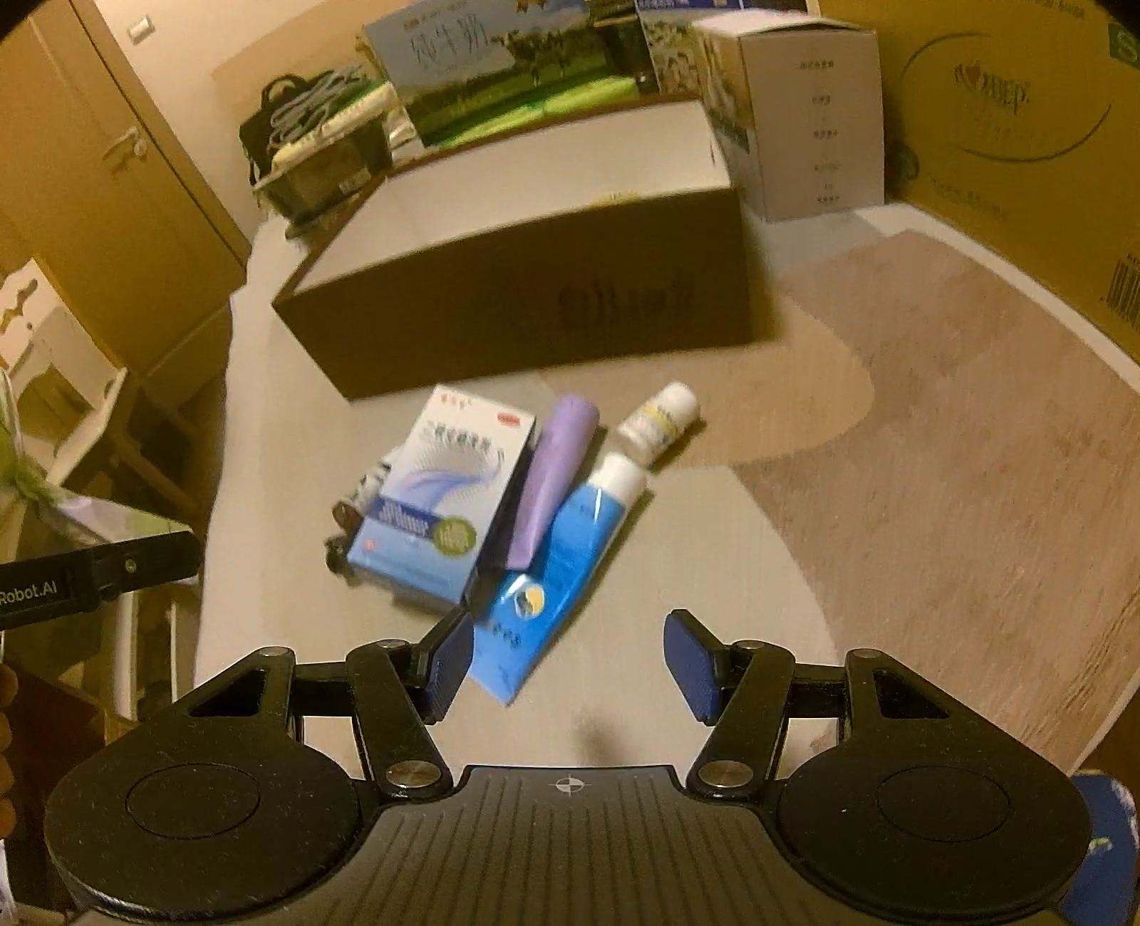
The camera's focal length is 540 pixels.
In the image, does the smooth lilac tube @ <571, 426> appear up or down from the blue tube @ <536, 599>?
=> Up
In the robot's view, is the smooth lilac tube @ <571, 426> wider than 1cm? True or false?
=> True
